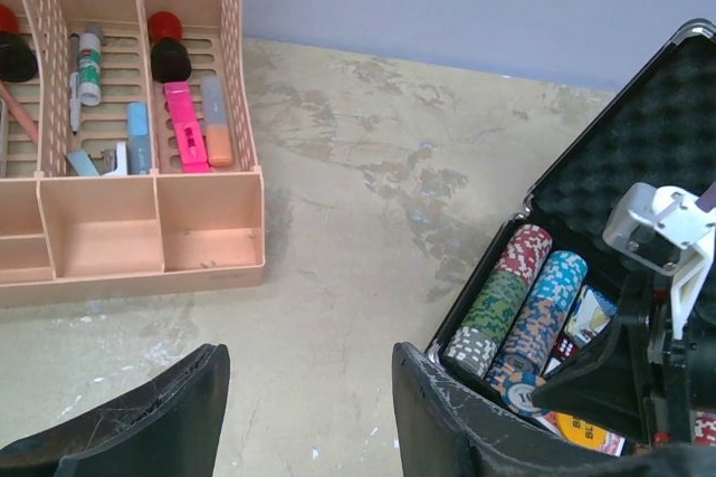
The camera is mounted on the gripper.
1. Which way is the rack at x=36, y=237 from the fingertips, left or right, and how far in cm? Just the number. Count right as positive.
-21.6
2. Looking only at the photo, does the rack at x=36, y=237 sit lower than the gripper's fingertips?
no
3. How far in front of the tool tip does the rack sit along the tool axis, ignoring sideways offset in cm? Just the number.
17.9
